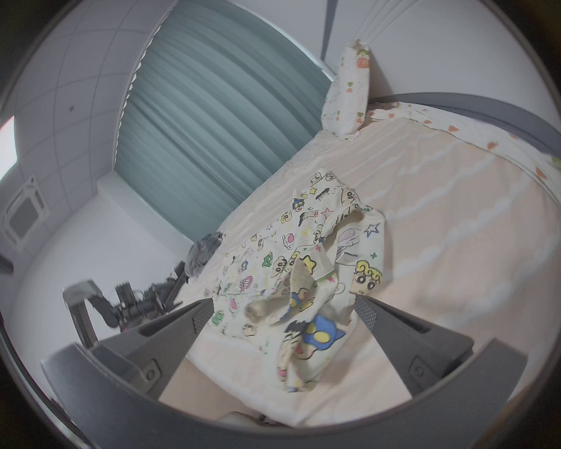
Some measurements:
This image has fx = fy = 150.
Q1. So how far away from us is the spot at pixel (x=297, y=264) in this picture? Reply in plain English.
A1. Seen from the camera, the spot at pixel (x=297, y=264) lies at a depth of 0.17 metres.

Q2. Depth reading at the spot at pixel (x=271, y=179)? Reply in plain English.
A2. The z-distance from the camera to the spot at pixel (x=271, y=179) is 1.25 metres.

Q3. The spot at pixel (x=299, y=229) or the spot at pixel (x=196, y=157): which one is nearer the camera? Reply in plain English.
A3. Out of the spot at pixel (x=299, y=229) and the spot at pixel (x=196, y=157), closest to the camera is the spot at pixel (x=299, y=229).

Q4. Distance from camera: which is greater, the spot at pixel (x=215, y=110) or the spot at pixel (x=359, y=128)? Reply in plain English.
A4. Between the spot at pixel (x=215, y=110) and the spot at pixel (x=359, y=128), the more distant from the lens is the spot at pixel (x=215, y=110).

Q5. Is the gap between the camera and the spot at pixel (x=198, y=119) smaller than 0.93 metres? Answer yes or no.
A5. No

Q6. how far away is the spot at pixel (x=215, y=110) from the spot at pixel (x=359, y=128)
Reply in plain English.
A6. The straight-line distance between the spot at pixel (x=359, y=128) and the spot at pixel (x=215, y=110) is 1.56 metres.

